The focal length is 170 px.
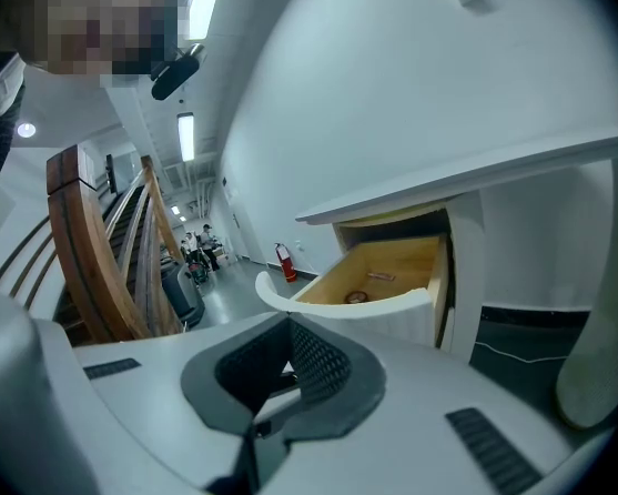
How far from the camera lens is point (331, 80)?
65.0 centimetres

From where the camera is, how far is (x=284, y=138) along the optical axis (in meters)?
1.15

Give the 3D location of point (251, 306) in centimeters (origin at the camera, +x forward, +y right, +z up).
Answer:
(172.3, -62.0, -65.7)

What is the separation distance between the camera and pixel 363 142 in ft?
2.40

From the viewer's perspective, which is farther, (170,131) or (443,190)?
(170,131)

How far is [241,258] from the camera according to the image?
163.35 inches

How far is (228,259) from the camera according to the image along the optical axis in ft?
13.21

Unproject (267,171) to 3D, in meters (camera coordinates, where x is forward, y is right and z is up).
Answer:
(1.550, -0.409, 0.767)

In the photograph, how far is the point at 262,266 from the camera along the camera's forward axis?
295.9cm

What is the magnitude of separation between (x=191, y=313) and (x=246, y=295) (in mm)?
697

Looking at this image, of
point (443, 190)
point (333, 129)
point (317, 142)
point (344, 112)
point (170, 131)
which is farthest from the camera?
point (170, 131)

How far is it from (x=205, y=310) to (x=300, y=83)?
247.8 centimetres

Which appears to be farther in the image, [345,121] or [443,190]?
[345,121]

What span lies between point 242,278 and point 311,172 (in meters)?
2.22

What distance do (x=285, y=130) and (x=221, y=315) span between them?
1931mm

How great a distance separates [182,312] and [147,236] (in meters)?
0.87

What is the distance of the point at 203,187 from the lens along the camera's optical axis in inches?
135.42

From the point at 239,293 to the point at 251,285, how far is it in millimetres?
213

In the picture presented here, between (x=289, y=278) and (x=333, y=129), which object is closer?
(x=333, y=129)

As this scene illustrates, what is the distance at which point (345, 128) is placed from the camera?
759mm

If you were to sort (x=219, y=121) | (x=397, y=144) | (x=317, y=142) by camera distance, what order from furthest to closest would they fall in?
1. (x=219, y=121)
2. (x=317, y=142)
3. (x=397, y=144)

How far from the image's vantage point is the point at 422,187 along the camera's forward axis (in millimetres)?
168

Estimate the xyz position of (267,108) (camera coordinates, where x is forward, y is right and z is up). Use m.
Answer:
(1.112, -0.329, 1.172)
